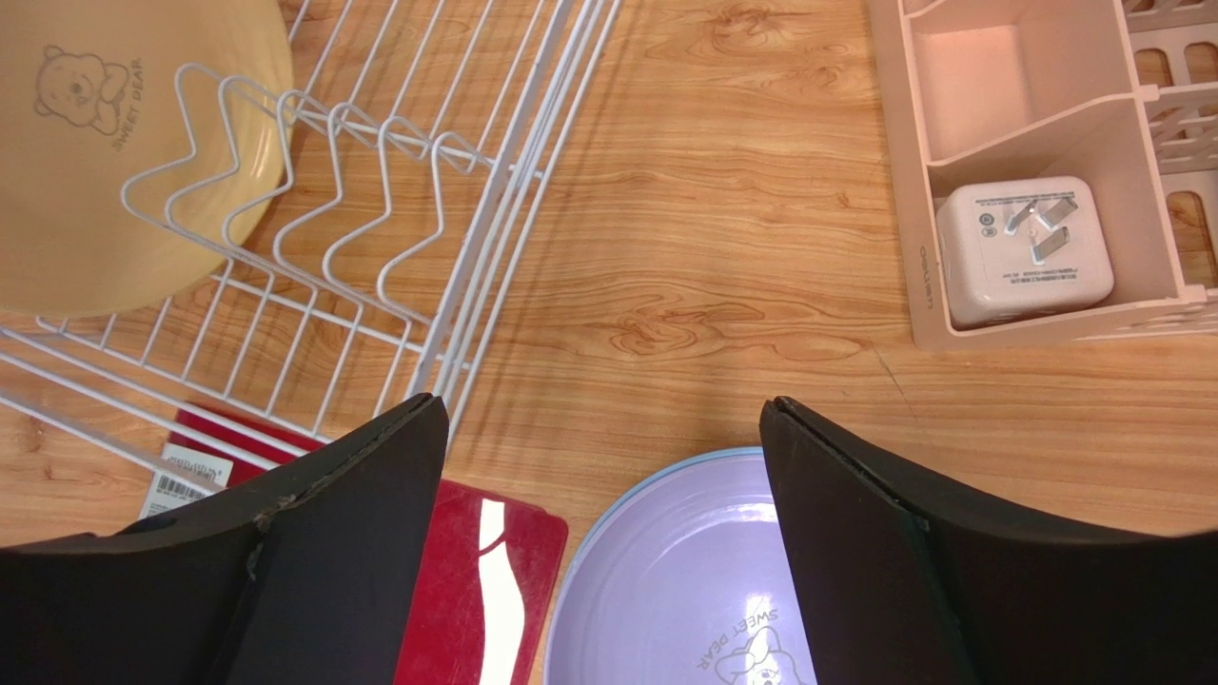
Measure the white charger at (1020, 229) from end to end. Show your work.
Actual size ~ 5.9 cm
Endpoints: (1012, 180), (1035, 314)
Size in the image = sqrt((1035 - 1012)**2 + (314 - 180)**2) = 136 px
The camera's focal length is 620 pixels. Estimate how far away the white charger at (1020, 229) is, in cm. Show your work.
Distance = focal length * actual size / size in the image = 620 * 5.9 / 136 = 26.9 cm
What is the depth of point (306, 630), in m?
0.084
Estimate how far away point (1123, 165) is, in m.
0.241
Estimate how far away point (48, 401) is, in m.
0.378
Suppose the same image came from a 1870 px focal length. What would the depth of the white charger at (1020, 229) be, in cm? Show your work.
Distance = focal length * actual size / size in the image = 1870 * 5.9 / 136 = 81.1 cm
